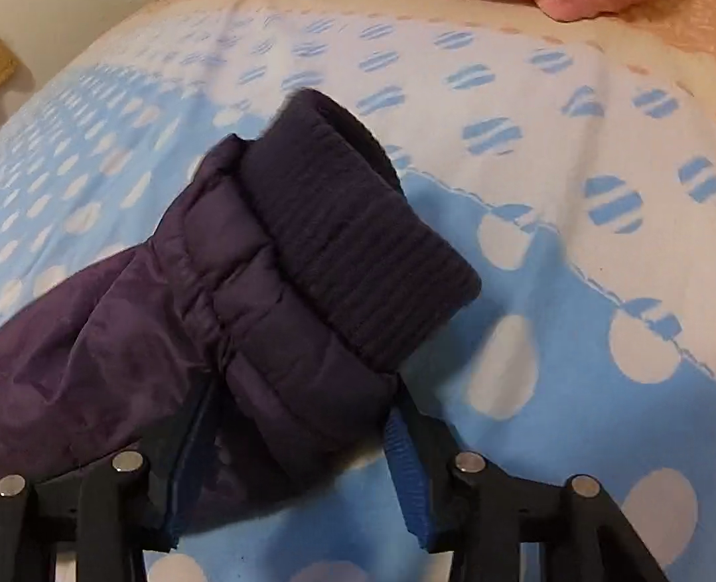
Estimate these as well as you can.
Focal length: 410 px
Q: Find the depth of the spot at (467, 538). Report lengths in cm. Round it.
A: 6
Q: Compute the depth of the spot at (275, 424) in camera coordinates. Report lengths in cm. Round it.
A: 10
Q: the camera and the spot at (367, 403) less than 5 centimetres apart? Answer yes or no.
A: No
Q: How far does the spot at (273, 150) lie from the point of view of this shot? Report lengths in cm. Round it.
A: 10
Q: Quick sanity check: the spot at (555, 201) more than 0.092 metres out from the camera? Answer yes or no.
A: Yes
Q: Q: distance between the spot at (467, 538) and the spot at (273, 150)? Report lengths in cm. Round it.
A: 10
